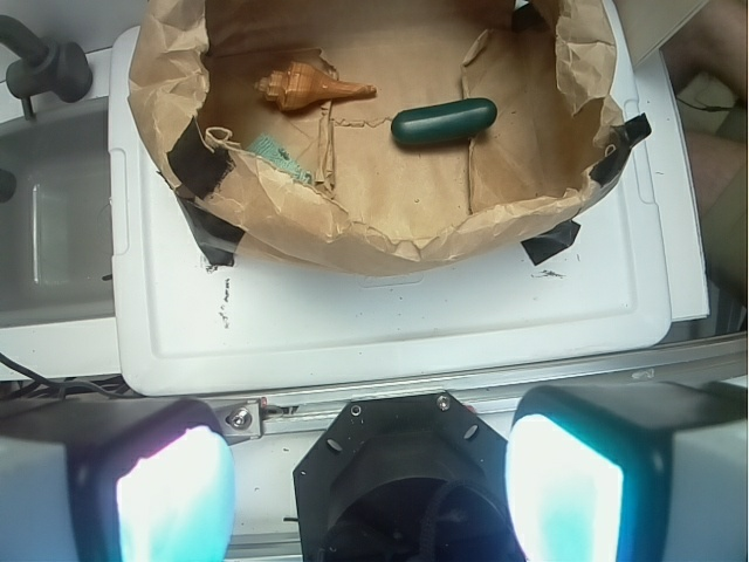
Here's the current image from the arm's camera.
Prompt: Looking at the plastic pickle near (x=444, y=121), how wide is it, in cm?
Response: roughly 2.8 cm

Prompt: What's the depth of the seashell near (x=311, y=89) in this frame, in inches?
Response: roughly 10.6 in

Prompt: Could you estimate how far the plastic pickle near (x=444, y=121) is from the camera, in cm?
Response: roughly 26.6 cm

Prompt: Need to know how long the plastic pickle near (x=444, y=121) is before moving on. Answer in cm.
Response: roughly 7.2 cm

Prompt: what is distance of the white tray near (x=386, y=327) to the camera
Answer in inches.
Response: roughly 11.0 in

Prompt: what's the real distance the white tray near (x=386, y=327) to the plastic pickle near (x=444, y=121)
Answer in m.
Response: roughly 0.150 m

